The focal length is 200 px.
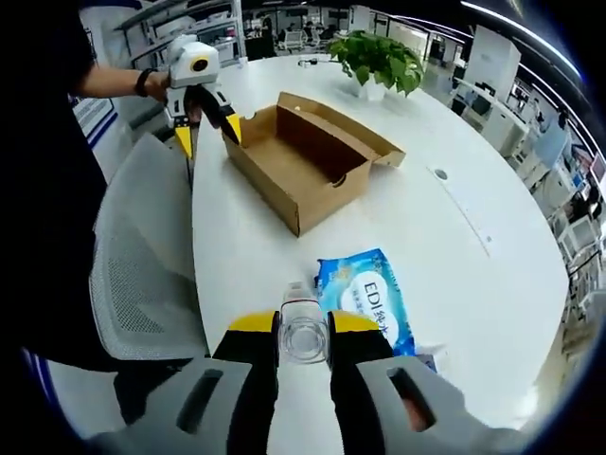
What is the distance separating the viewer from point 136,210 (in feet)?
0.879

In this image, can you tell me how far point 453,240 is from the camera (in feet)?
1.059

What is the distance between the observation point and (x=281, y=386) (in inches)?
8.22

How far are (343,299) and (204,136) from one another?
1.952ft

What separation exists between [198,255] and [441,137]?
0.789 meters

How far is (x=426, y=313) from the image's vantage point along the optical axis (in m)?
0.256

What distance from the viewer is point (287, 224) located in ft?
1.120

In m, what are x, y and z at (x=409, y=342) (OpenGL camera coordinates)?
(0.141, -0.158, -0.206)

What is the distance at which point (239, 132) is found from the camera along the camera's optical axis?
25.9 centimetres

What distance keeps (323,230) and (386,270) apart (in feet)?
0.420

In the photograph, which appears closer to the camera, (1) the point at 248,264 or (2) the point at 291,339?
(2) the point at 291,339

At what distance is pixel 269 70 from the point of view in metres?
0.951

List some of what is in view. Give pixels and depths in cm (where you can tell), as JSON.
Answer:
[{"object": "clear plastic bottle", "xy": [303, 327]}, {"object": "glossy blue wipes pack", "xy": [369, 299], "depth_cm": 23.9}]

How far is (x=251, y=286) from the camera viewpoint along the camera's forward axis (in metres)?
0.289

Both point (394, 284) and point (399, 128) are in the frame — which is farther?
point (399, 128)

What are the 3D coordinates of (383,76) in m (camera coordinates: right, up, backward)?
(0.269, 0.497, -0.494)

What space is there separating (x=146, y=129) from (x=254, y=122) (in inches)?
73.46

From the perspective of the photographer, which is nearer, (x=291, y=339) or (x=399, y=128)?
(x=291, y=339)
